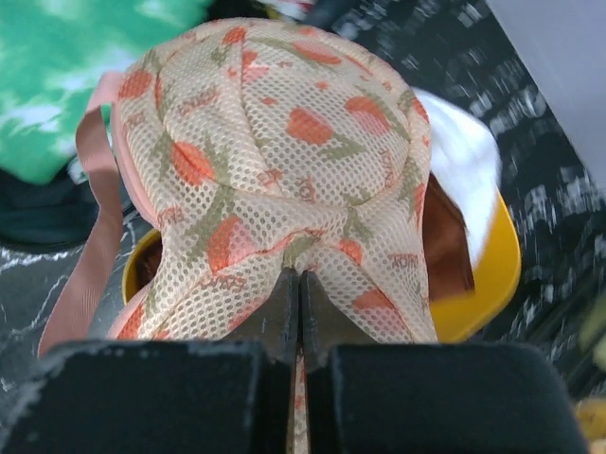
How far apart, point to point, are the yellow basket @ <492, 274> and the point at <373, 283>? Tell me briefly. Around 25.1cm.
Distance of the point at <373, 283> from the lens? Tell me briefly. Depth: 13.1cm.
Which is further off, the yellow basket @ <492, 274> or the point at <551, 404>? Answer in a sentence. The yellow basket @ <492, 274> is further away.
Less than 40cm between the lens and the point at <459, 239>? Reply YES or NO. YES
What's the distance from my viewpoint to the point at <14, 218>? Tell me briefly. About 27.5cm.
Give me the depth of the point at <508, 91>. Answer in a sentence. It's about 45.8cm away.
